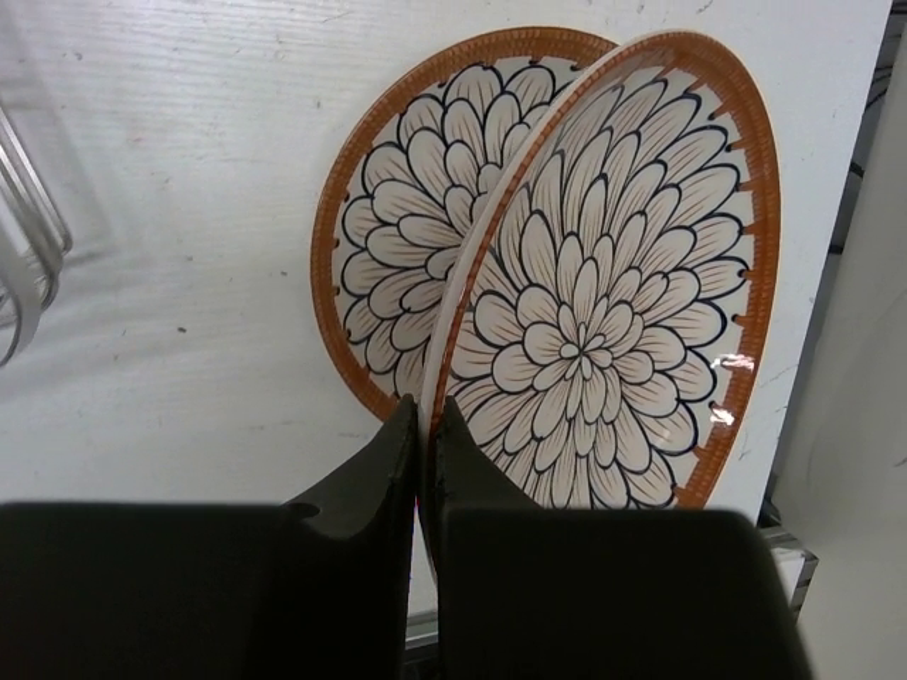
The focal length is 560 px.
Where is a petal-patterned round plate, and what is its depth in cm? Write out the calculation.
Pixel: (417, 169)
Endpoints: (331, 357), (516, 28)
Span in pixels = √((516 − 331)² + (357 − 28)²) = 377 px
True span ≈ 16.9 cm
Depth = focal length × true span / span in pixels = 560 × 16.9 / 377 = 25.1 cm
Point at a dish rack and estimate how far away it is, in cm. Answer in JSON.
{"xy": [36, 240], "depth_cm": 23.2}
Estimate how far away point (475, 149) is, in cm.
25.7
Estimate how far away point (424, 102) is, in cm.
24.3
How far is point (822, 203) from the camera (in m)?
0.344
